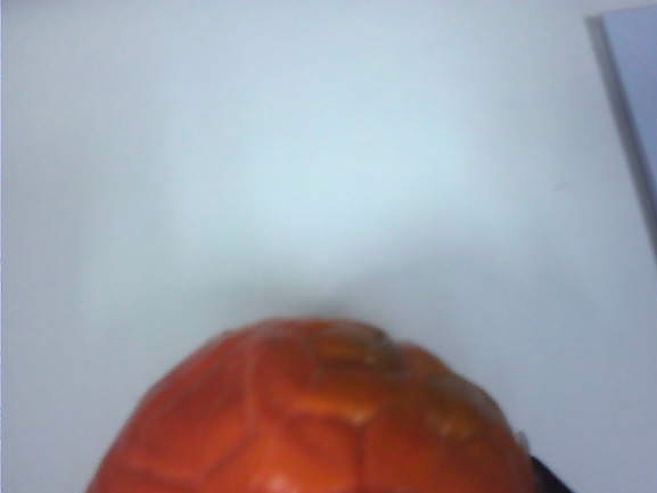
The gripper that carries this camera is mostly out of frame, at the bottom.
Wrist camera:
The distance from the fingertips to the orange at (302,432) is 3.8 cm.
